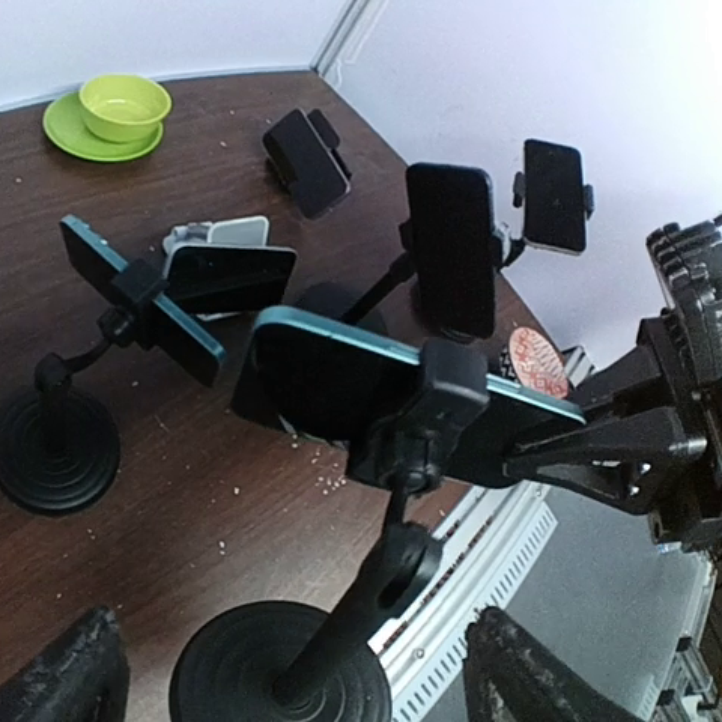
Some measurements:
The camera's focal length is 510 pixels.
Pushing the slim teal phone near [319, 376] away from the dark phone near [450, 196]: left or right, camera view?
left
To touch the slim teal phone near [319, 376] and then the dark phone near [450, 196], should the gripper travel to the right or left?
right
